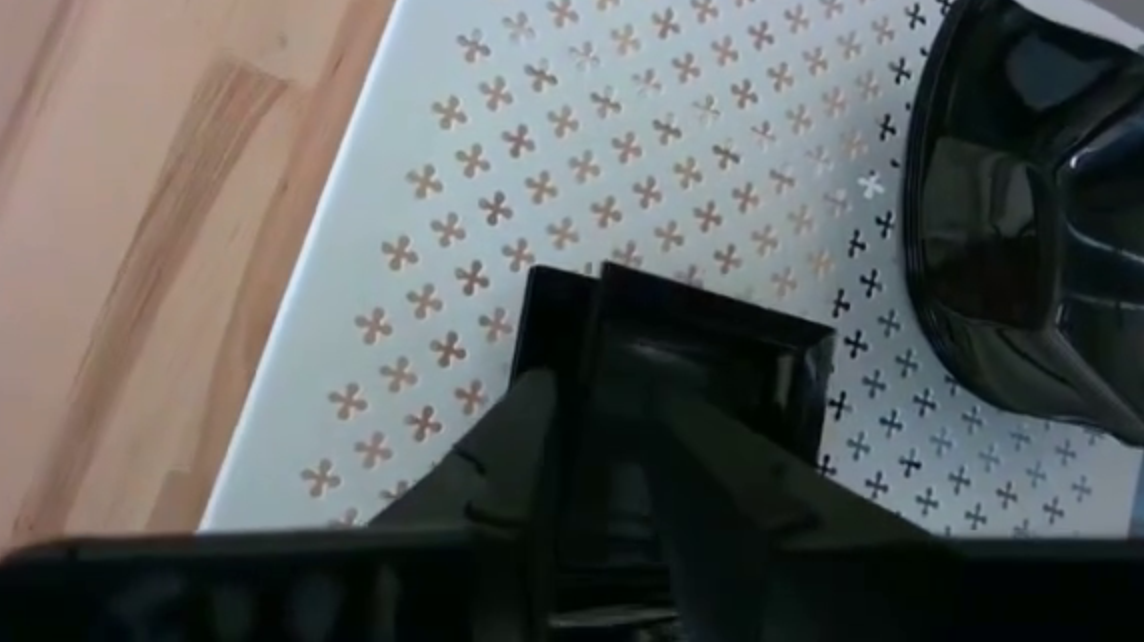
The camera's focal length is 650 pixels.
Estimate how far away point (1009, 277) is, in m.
0.139
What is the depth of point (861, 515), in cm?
6.2
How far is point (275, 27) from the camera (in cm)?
27.7
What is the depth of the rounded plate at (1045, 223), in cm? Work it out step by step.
Actual size: about 9.0 cm
Edge pixels: (1043, 19), (1043, 417)
Size in pixels = 417 - 19 = 398 px
Distance = focal length * actual size / size in pixels = 650 * 9.0 / 398 = 14.7 cm
